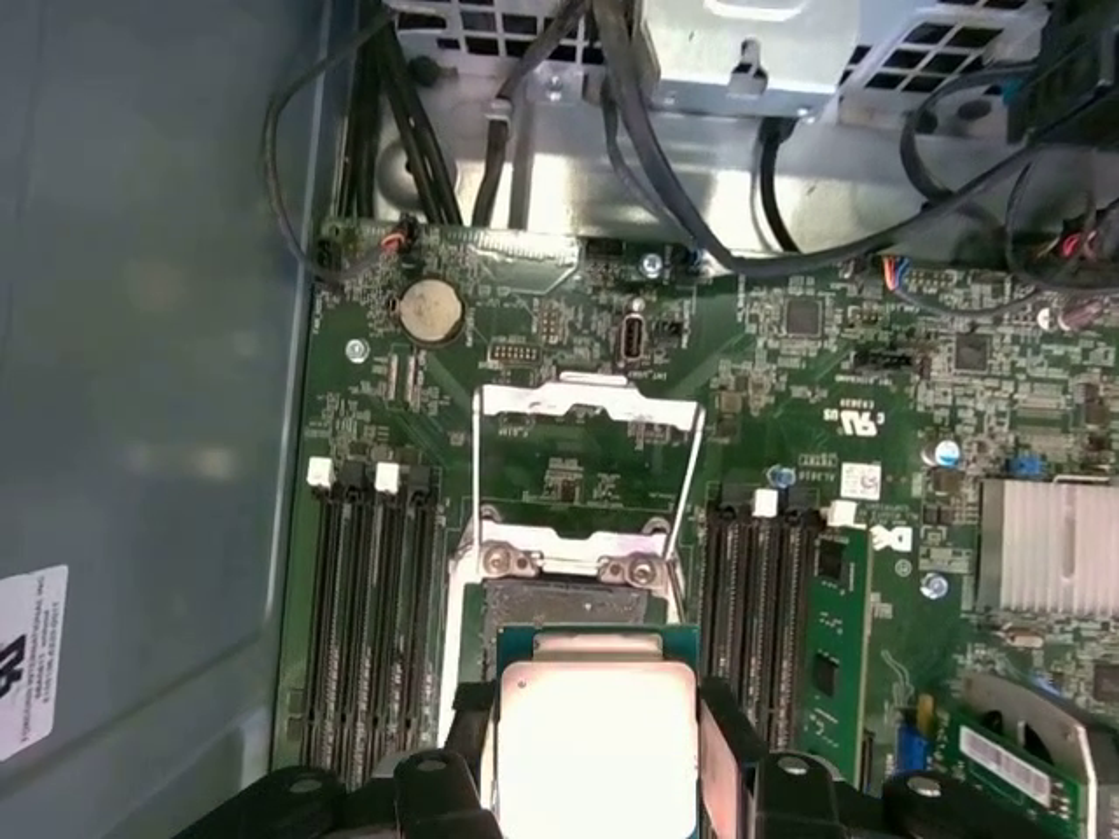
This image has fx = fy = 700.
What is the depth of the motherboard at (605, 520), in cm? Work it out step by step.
True size: about 25.9 cm
Endpoints: (293, 498), (1106, 556)
Size in the image = sqrt((1106 - 293)^2 + (556 - 498)^2) = 815 px
Depth = focal length * true size / size in the image = 700 * 25.9 / 815 = 22.2 cm
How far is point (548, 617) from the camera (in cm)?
22.1
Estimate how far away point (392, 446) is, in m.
0.226
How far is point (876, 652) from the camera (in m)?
0.225
